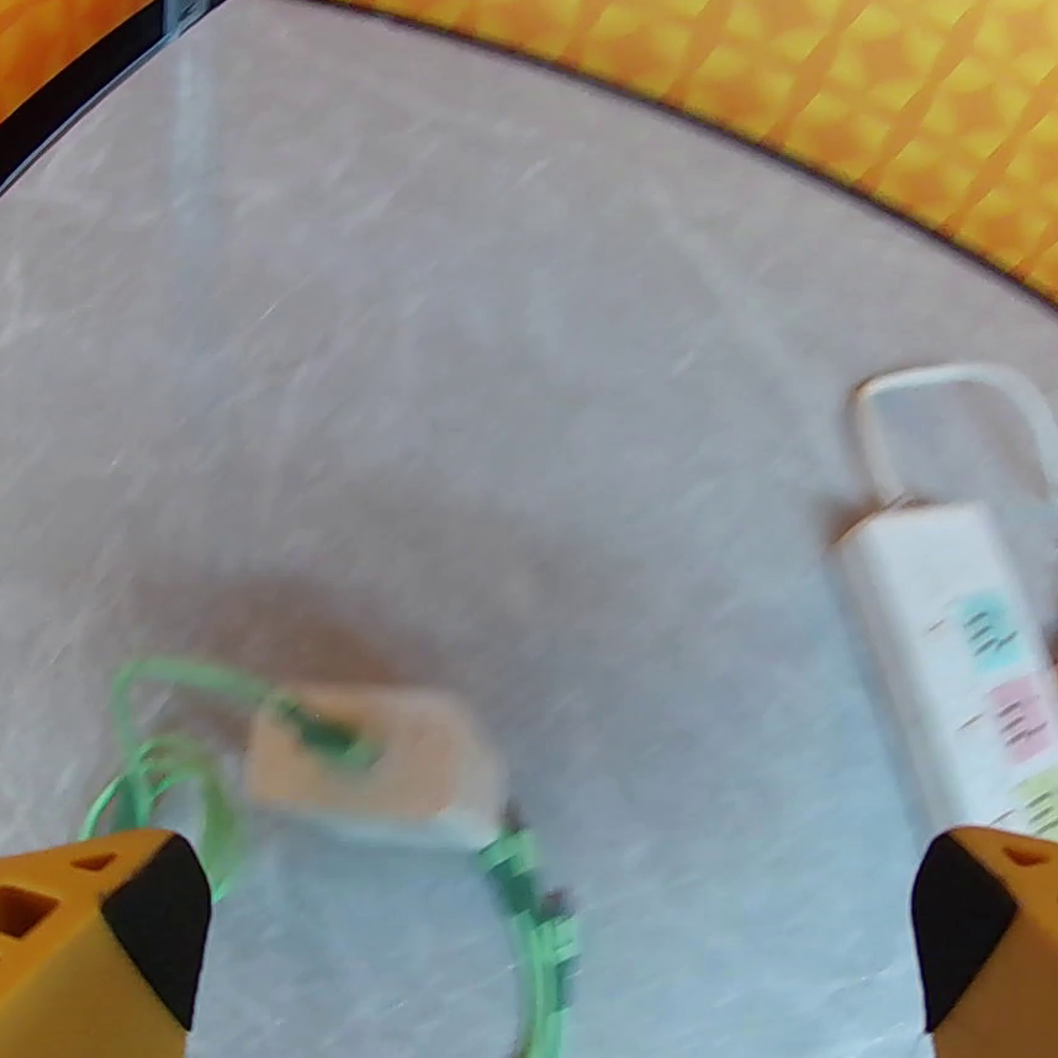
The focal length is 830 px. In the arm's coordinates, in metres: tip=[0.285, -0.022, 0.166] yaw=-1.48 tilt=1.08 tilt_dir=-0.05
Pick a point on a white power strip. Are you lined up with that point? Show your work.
White power strip: at (955, 634)
Spot straight below the gripper: (362, 903)
Gap right in the picture: about 0.221 m
Gap up in the picture: about 0.091 m
Picture right, in the arm's axes = (cos(yaw), sin(yaw)) = (cos(-1.48), sin(-1.48)) = (0.091, -0.996)
Picture up, in the arm's axes = (-sin(yaw), cos(yaw)) = (0.996, 0.091)
Move = gap right * picture right + gap up * picture up = 0.221 * (0.091, -0.996) + 0.091 * (0.996, 0.091) = (0.111, -0.212) m
Target = tip + move = (0.285, -0.022) + (0.111, -0.212) = (0.396, -0.234) m
Distance to move = sqrt(0.111^2 + (-0.212)^2) = 0.239 m
Lined up (within 0.02 m)? 0.239 >= 0.02, so no
